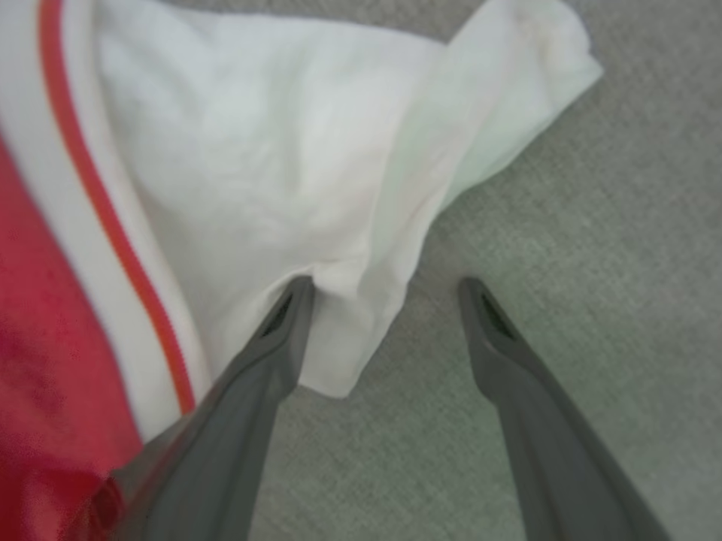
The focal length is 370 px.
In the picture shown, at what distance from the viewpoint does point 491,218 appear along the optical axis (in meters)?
0.094

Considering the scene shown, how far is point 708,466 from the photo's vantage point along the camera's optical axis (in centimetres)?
12.7

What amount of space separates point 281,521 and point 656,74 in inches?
6.76

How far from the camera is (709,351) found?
4.45 inches

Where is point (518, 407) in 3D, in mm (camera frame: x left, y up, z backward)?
(-31, -27, -70)

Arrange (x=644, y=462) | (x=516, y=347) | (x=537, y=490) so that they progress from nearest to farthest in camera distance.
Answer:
(x=537, y=490) < (x=516, y=347) < (x=644, y=462)

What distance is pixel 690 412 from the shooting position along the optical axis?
119 millimetres

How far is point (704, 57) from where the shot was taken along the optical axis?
0.300 feet

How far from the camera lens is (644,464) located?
0.123 meters

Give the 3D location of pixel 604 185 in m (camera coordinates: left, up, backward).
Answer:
(-0.067, 0.023, -0.096)

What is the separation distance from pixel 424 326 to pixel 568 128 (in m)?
0.064

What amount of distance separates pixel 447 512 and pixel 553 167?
0.115m

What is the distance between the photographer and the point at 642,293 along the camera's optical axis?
0.345 ft

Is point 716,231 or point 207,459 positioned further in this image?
point 716,231

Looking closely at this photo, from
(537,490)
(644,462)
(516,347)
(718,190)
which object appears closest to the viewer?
(537,490)

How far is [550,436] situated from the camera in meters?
0.062

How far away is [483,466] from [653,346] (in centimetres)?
6.6

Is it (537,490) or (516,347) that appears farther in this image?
(516,347)

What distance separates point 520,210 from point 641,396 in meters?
0.079

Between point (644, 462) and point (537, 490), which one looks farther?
point (644, 462)

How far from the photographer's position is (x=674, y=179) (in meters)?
0.098

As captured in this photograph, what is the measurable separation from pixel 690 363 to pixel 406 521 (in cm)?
10.8

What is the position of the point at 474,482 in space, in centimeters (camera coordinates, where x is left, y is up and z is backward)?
(-3.7, -7.0, -11.8)
